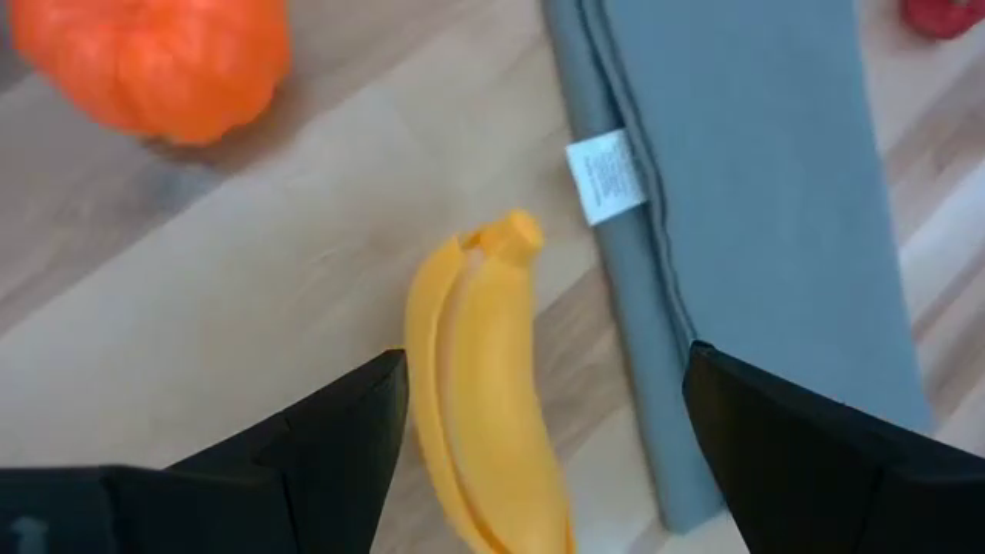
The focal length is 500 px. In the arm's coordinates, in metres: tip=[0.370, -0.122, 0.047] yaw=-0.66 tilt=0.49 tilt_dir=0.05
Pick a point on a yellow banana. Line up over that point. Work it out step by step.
Yellow banana: pixel (485, 402)
Going straight down, the gripper lands at: (513, 355)
Gap right in the picture ≈ -0.008 m
Gap up in the picture ≈ -0.011 m
Picture right, in the arm's axes = (cos(yaw), sin(yaw)) = (cos(-0.66), sin(-0.66)) = (0.790, -0.613)
Picture up, in the arm's axes = (-sin(yaw), cos(yaw)) = (0.613, 0.790)
Move = gap right * picture right + gap up * picture up = -0.008 * (0.790, -0.613) + (-0.011) * (0.613, 0.790) = (-0.013, -0.004) m
Goal = tip + move = (0.370, -0.122) + (-0.013, -0.004) = (0.357, -0.126) m
Distance to move = sqrt((-0.013)^2 + (-0.004)^2) = 0.014 m
Lined up before the move (within 0.02 m)? 0.014 < 0.02, so yes
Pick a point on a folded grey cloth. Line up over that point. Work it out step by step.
Folded grey cloth: pixel (739, 231)
Going straight down, the gripper lands at: (513, 355)
Gap right in the picture ≈ 0.096 m
Gap up in the picture ≈ 0.034 m
Picture right, in the arm's axes = (cos(yaw), sin(yaw)) = (cos(-0.66), sin(-0.66)) = (0.790, -0.613)
Picture up, in the arm's axes = (-sin(yaw), cos(yaw)) = (0.613, 0.790)
Move = gap right * picture right + gap up * picture up = 0.096 * (0.790, -0.613) + 0.034 * (0.613, 0.790) = (0.097, -0.032) m
Goal = tip + move = (0.370, -0.122) + (0.097, -0.032) = (0.467, -0.154) m
Distance to move = sqrt(0.097^2 + (-0.032)^2) = 0.102 m
Lined up before the move (within 0.02 m)? 0.102 >= 0.02, so no
